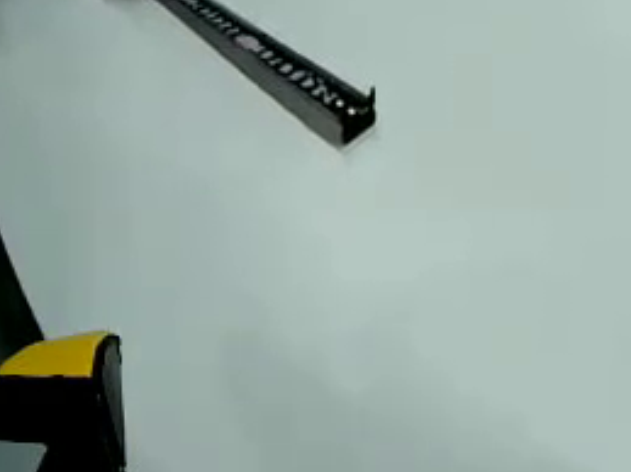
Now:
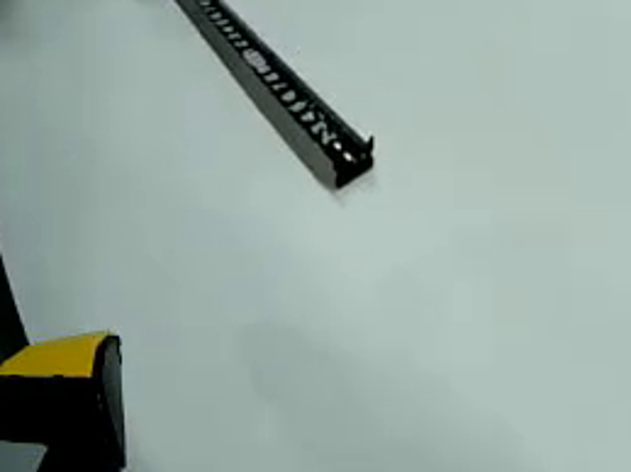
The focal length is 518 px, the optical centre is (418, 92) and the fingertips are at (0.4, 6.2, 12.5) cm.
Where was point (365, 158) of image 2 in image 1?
[368, 111]
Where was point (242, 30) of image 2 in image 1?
[232, 19]
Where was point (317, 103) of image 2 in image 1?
[316, 70]
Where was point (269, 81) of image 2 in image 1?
[265, 58]
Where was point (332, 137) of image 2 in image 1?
[333, 96]
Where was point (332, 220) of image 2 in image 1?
[337, 179]
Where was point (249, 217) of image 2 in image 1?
[257, 181]
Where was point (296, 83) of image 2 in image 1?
[291, 57]
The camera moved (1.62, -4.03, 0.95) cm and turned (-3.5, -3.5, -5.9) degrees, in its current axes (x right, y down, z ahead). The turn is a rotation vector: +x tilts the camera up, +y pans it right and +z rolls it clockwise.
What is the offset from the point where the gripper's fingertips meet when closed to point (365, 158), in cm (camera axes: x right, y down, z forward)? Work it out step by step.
In image 1: (368, 111)
Lens distortion: small
With the camera's turn undone = (368, 111) rotated by (3.5, 3.5, 5.9) degrees = (400, 76)
Parallax in y = 76 - 158 = -82 px
Pixels from centre = 76 - 92 = -16 px
Depth = (focal length * move down - pixels from centre * move ahead) / parallax = (518 * (-4.03) - (-16) * 0.95) / (-82) = (-2087.54 - (-15.2)) / (-82) = -2072.34 / (-82) = 25.3 cm
Right of the camera = (x - centre x) * depth / focal length = (365 - 418) * 25.3 / 518 = -2.6 cm
Down from the camera = (y - centre y) * depth / focal length = (158 - 92) * 25.3 / 518 = 3.2 cm
From the fingertips = (right, down, depth) - fingertips = (-2.6, 3.2, 25.3) - (0.4, 6.2, 12.5) = (-3.0, -3.0, 12.8) cm
Between the fingers? no
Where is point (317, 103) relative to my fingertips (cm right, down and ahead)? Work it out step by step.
In image 1: (316, 70)
Lens distortion: small
With the camera's turn undone = (316, 70) rotated by (3.5, 3.5, 5.9) degrees = (352, 30)
Parallax in y = 30 - 103 = -73 px
Pixels from centre = 30 - 92 = -62 px
Depth = (focal length * move down - pixels from centre * move ahead) / parallax = (518 * (-4.03) - (-62) * 0.95) / (-73) = (-2087.54 - (-58.9)) / (-73) = -2028.64 / (-73) = 27.8 cm
Right of the camera = (x - centre x) * depth / focal length = (317 - 418) * 27.8 / 518 = -5.4 cm
Down from the camera = (y - centre y) * depth / focal length = (103 - 92) * 27.8 / 518 = 0.6 cm
From the fingertips = (right, down, depth) - fingertips = (-5.4, 0.6, 27.8) - (0.4, 6.2, 12.5) = (-5.8, -5.6, 15.3) cm
Between the fingers? no
